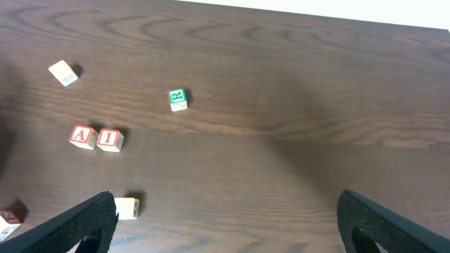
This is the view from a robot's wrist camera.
fingertips to the green block under 0.56 m? Yes or no? -> yes
